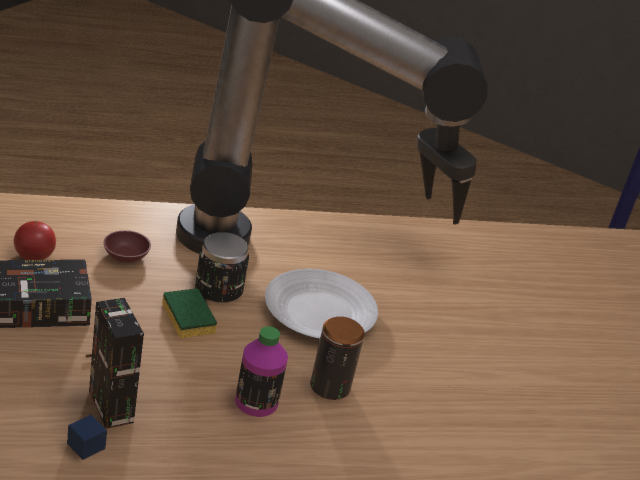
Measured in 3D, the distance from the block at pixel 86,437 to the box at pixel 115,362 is 0.11 m.
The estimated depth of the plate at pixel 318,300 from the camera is 1.91 m.
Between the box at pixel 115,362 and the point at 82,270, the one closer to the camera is the box at pixel 115,362.
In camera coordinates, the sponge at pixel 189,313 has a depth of 1.78 m.
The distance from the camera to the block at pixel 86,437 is 1.49 m.
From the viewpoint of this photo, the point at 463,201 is 1.93 m away.
